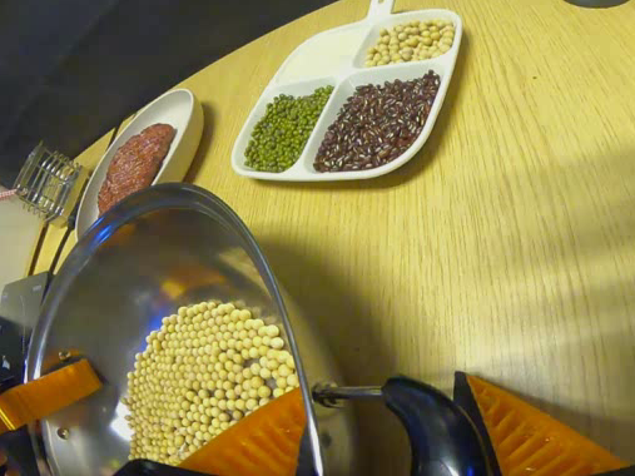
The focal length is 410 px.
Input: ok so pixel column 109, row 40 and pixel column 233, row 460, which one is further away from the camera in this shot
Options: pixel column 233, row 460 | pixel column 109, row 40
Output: pixel column 109, row 40
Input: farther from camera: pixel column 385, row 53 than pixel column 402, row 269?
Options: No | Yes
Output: Yes
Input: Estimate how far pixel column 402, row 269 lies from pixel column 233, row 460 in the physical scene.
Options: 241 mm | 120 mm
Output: 120 mm
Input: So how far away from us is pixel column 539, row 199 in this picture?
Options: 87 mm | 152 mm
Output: 152 mm
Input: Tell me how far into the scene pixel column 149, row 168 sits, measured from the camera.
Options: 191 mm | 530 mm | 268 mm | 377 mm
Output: 377 mm
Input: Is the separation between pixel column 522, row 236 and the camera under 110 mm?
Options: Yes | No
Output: No
